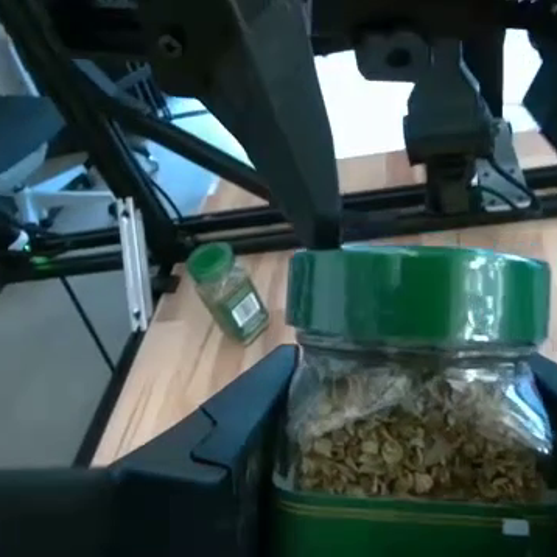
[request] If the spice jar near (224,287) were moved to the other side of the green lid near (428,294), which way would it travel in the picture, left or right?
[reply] Right
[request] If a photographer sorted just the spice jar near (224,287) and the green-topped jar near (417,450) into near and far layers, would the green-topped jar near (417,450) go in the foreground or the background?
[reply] The foreground
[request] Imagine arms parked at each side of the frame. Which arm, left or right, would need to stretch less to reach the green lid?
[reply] Right
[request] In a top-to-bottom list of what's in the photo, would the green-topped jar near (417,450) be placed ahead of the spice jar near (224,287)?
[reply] No
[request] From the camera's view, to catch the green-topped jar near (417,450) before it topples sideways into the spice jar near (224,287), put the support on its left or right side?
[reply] Left
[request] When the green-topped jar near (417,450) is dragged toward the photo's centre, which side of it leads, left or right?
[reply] Left
